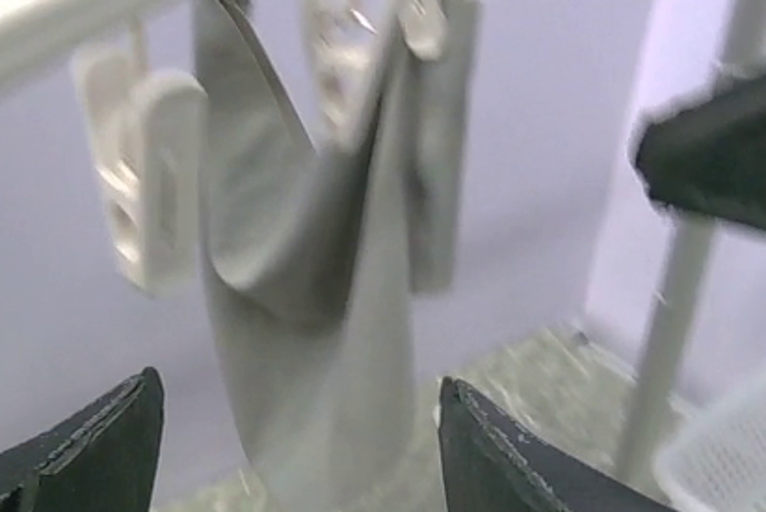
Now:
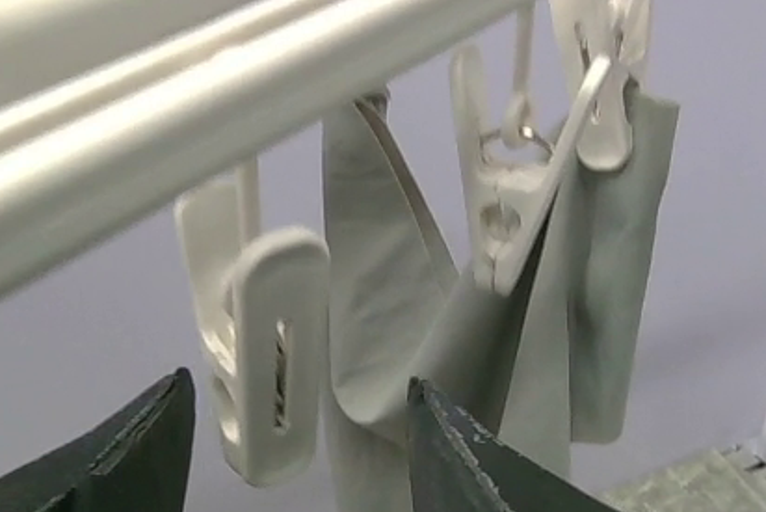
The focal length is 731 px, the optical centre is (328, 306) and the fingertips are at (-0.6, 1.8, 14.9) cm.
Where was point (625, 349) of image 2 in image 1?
[450, 206]
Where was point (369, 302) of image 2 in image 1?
[241, 182]
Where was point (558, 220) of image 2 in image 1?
[392, 100]
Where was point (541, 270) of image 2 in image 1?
[380, 143]
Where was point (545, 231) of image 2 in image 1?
[381, 108]
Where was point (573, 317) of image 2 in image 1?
[408, 184]
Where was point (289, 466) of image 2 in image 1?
[175, 281]
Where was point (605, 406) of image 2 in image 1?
[436, 258]
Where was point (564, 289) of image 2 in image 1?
[400, 160]
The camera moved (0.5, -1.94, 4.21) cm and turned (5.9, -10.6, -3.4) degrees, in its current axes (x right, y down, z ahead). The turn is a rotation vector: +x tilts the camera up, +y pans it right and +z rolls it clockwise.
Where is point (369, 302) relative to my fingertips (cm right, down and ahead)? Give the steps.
Match in image 1: (241, 182)
Lens distortion: small
Corrected for the turn = (241, 182) rotated by (-5.9, 10.6, 3.4) degrees = (382, 258)
Disparity in y = 258 − 302 = -44 px
Pixels from centre = 258 − 306 = -48 px
Depth = (focal length × move down − pixels from centre × move ahead) / disparity = (731 × (-1.94) − (-48) × 4.21) / (-44) = (-1418.14 − (-202.08)) / (-44) = -1216.06 / (-44) = 27.6 cm
Right of the camera = (x − centre x) × depth / focal length = (369 − 328) × 27.6 / 731 = 1.5 cm
Down from the camera = (y − centre y) × depth / focal length = (302 − 306) × 27.6 / 731 = -0.2 cm
Offset = (right, down, depth) − fingertips = (1.5, -0.2, 27.6) − (-0.6, 1.8, 14.9) = (2.1, -2.0, 12.7) cm
Between the fingers? no
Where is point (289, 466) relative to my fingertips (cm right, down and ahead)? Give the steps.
Match in image 1: (175, 281)
Lens distortion: small
Corrected for the turn = (175, 281) rotated by (-5.9, 10.6, 3.4) degrees = (312, 351)
Disparity in y = 351 − 466 = -115 px
Pixels from centre = 351 − 306 = 45 px
Depth = (focal length × move down − pixels from centre × move ahead) / disparity = (731 × (-1.94) − 45 × 4.21) / (-115) = (-1418.14 − 189.45) / (-115) = -1607.59 / (-115) = 14.0 cm
Right of the camera = (x − centre x) × depth / focal length = (289 − 328) × 14.0 / 731 = -0.7 cm
Down from the camera = (y − centre y) × depth / focal length = (466 − 306) × 14.0 / 731 = 3.1 cm
Offset = (right, down, depth) − fingertips = (-0.7, 3.1, 14.0) − (-0.6, 1.8, 14.9) = (-0.1, 1.3, -0.9) cm
Between the fingers? yes
